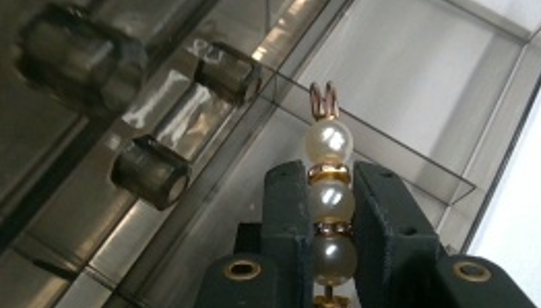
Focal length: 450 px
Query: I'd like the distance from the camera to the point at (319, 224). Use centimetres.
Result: 9.3 centimetres
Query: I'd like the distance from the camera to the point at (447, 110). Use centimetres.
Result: 15.0 centimetres
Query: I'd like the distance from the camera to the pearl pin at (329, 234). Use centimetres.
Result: 9.2 centimetres
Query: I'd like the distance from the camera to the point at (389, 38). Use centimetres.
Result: 16.1 centimetres
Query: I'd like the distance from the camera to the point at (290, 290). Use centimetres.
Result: 7.4 centimetres
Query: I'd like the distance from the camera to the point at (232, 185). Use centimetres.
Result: 13.9 centimetres
